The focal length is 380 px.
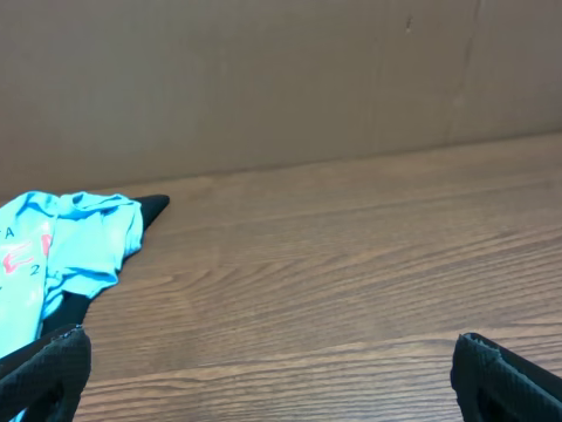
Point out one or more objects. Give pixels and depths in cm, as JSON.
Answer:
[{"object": "shirt", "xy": [28, 264], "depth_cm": 37.9}]

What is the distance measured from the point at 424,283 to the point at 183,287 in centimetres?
23.4

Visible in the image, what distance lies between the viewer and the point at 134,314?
35.2cm

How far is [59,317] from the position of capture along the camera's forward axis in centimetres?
34.6

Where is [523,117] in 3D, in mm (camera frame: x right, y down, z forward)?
(403, -154, 633)

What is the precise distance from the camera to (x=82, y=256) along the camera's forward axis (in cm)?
40.0

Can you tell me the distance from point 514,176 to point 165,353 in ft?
1.646

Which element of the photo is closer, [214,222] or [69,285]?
[69,285]

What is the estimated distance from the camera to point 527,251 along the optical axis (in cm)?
38.6

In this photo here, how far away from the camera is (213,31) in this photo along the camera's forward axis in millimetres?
503

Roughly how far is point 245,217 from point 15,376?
1.396 feet

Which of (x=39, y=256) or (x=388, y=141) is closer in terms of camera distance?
(x=39, y=256)

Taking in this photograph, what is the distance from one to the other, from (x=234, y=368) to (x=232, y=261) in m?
0.138

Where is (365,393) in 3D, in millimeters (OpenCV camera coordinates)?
(59, 128, 266)

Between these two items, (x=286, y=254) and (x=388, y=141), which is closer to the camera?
(x=286, y=254)

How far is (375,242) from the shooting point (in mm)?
423

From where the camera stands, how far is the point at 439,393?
0.857 ft

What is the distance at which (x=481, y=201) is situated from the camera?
18.94 inches
